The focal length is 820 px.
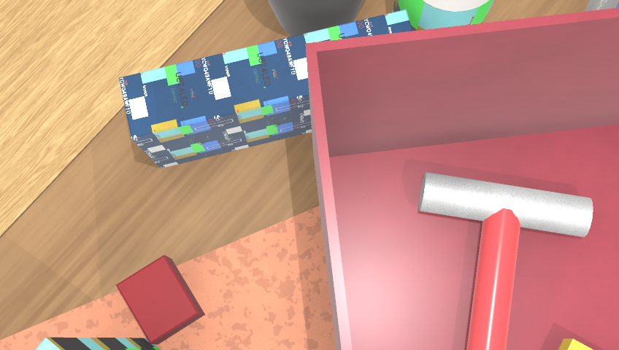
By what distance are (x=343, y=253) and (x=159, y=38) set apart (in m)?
1.021

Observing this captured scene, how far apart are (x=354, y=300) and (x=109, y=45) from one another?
106.4 cm

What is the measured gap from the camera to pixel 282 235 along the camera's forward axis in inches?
22.25

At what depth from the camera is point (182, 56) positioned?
59.3cm

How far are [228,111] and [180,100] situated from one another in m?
0.030

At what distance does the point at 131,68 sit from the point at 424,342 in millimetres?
1058

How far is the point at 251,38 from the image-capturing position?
1.950ft

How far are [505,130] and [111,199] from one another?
0.275 meters

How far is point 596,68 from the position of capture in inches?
17.06

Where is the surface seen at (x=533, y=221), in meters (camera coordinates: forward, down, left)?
(0.539, 0.030, -0.147)

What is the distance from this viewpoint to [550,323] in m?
0.548

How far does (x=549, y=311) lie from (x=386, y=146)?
0.155 meters

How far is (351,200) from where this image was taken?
22.31 inches

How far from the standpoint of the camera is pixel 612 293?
0.551 m

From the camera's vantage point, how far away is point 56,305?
1.836ft

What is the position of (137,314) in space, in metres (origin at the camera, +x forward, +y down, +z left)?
(0.528, 0.090, 0.110)

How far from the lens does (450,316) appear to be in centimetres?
55.0

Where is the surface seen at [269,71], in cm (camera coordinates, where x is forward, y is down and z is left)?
(49.5, -6.3, 2.4)
